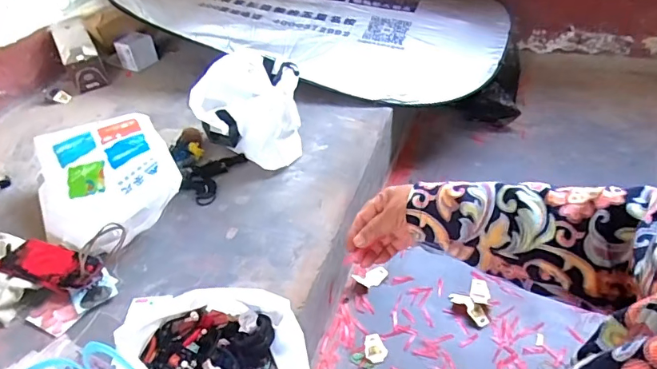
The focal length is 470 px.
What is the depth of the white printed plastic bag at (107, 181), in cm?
105.6
